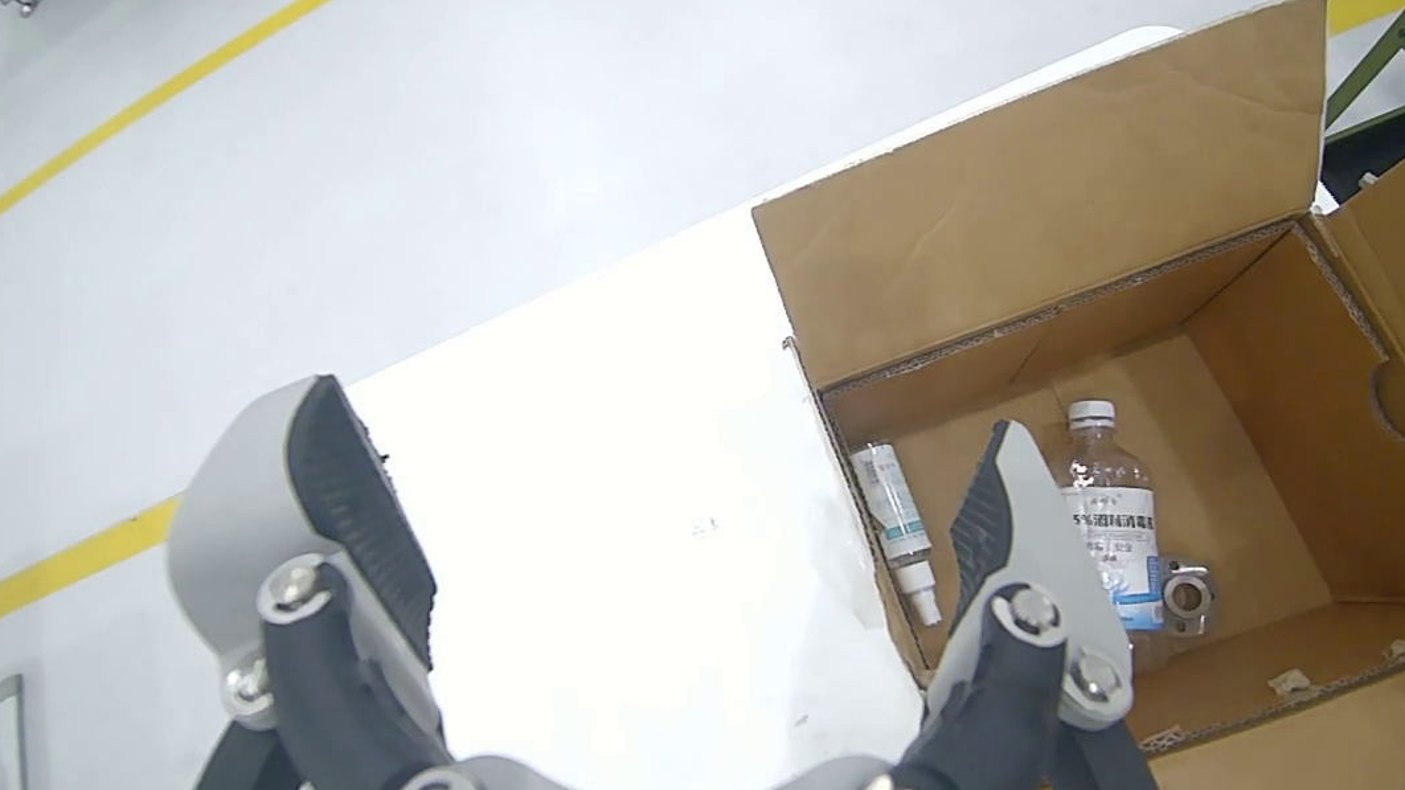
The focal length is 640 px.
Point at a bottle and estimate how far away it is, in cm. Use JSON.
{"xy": [881, 479], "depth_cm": 47.7}
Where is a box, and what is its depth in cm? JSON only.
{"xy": [1334, 397], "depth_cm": 35.7}
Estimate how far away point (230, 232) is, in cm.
168.7
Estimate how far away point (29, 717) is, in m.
1.444
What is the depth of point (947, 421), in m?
0.509
